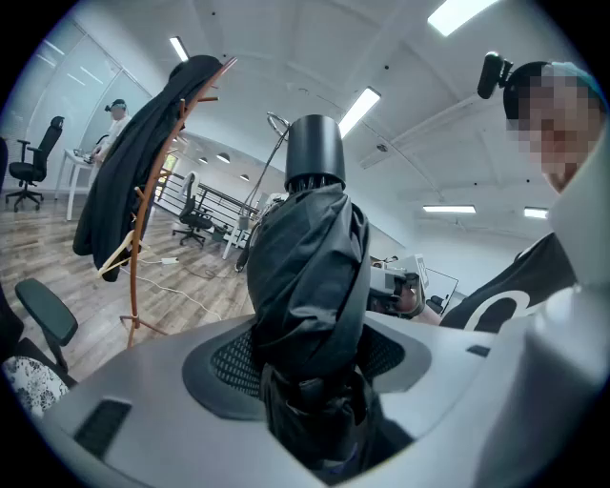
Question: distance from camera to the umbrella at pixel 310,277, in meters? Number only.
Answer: 0.078

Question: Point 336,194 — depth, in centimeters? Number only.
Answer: 9.3

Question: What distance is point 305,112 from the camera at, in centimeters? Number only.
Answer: 247.5

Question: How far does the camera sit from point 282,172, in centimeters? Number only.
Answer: 341.5

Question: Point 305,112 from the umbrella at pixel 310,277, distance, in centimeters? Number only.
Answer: 372.3

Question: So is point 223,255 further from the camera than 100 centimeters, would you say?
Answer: yes

